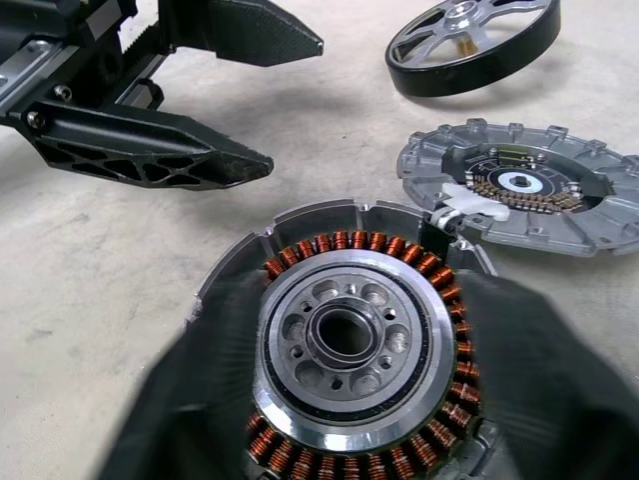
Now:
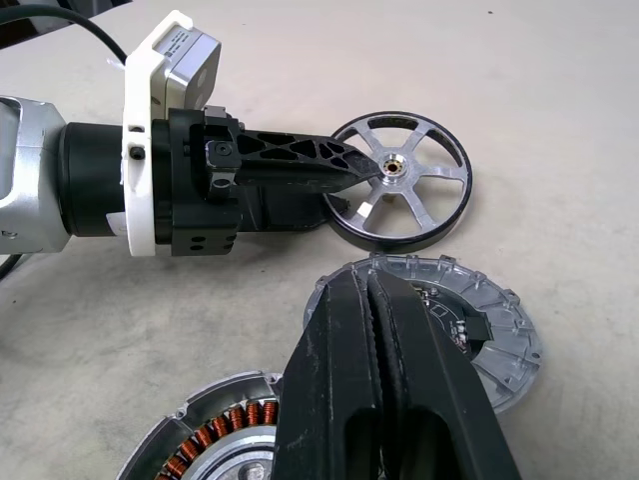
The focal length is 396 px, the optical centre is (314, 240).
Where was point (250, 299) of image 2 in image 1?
[330, 161]
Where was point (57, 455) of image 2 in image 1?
[144, 280]
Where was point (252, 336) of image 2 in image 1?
[332, 193]
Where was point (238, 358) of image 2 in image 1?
hidden
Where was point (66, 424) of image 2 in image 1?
[151, 256]
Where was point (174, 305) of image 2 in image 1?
hidden
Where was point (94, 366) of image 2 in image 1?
[175, 211]
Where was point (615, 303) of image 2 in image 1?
out of view
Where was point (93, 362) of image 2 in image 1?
[174, 208]
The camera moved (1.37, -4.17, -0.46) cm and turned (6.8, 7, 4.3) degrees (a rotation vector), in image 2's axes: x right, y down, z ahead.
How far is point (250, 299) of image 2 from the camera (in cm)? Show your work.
Match in image 1: (330, 161)
Lens distortion: small
Corrected for the turn = (330, 161) rotated by (-6.8, -7, -4.3) degrees = (278, 210)
Disparity in y = 210 - 299 = -89 px
Pixels from centre = 210 - 240 = -30 px
Depth = (focal length * move down - pixels from centre * move ahead) / disparity = (396 * (-4.17) - (-30) * (-0.46)) / (-89) = (-1651.32 - 13.8) / (-89) = -1665.12 / (-89) = 18.7 cm
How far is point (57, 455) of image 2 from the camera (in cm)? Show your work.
Match in image 1: (144, 280)
Lens distortion: small
Corrected for the turn = (144, 280) rotated by (-6.8, -7, -4.3) degrees = (84, 348)
Disparity in y = 348 - 455 = -107 px
Pixels from centre = 348 - 240 = 108 px
Depth = (focal length * move down - pixels from centre * move ahead) / disparity = (396 * (-4.17) - 108 * (-0.46)) / (-107) = (-1651.32 - (-49.68)) / (-107) = -1601.64 / (-107) = 15.0 cm
